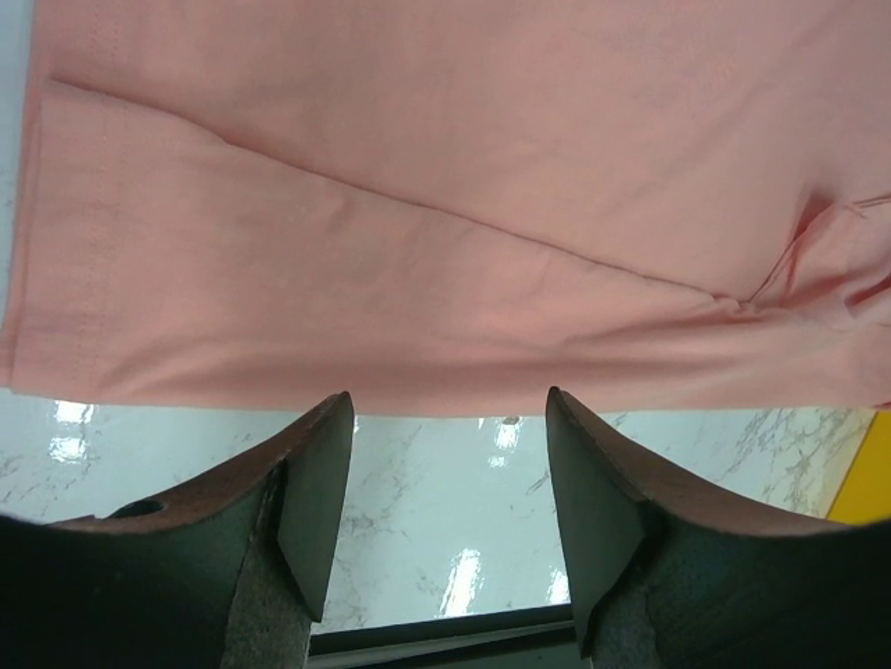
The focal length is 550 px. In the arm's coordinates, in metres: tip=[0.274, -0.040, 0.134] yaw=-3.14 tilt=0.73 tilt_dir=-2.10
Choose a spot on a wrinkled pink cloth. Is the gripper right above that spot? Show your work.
Wrinkled pink cloth: at (453, 208)
Spot straight below the gripper: (340, 314)
Error right in the image ≈ 0.059 m
Error up in the image ≈ 0.048 m
Image right, in the arm's axes = (cos(yaw), sin(yaw)) = (cos(-3.14), sin(-3.14)) = (-1.000, -0.002)
Image up, in the arm's axes = (-sin(yaw), cos(yaw)) = (0.002, -1.000)
Move = error right × image right + error up × image up = 0.059 × (-1.000, -0.002) + 0.048 × (0.002, -1.000) = (-0.059, -0.048) m
Target = tip + move = (0.274, -0.040) + (-0.059, -0.048) = (0.215, -0.088) m
Distance to move = √((-0.059)² + (-0.048)²) = 0.076 m
Lined up (within 0.02 m)? 0.076 ≥ 0.02, so no
